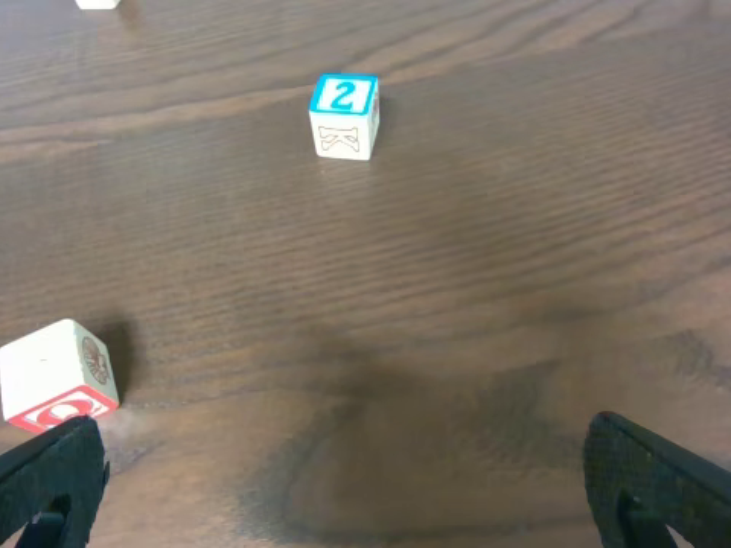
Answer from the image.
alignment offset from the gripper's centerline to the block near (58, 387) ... left by 10.1 centimeters, down by 4.1 centimeters
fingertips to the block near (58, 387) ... 13.0 centimeters
